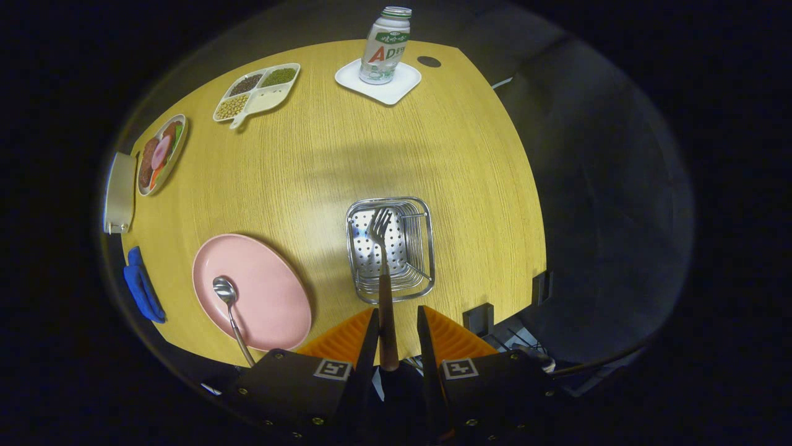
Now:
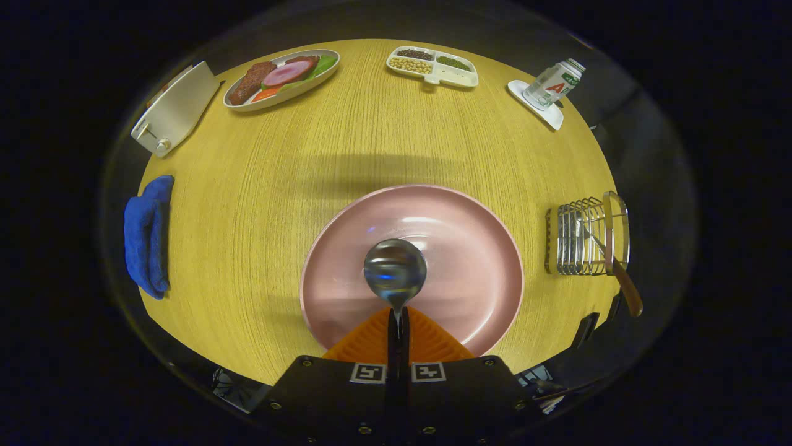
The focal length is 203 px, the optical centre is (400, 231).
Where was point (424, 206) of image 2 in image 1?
[230, 247]
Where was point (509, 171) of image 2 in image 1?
[301, 188]
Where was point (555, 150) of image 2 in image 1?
[384, 133]
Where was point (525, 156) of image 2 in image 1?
[325, 161]
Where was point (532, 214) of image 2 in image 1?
[328, 224]
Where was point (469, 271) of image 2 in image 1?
[270, 284]
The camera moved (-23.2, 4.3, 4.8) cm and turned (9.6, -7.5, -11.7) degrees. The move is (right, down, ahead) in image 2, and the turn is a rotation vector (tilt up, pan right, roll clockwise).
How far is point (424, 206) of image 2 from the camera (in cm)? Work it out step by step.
In image 1: (230, 247)
Lens distortion: too large to triangulate
Depth ≈ 18.4 cm
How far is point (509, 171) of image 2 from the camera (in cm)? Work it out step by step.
In image 1: (301, 188)
Lens distortion: too large to triangulate
Depth ≈ 22.7 cm
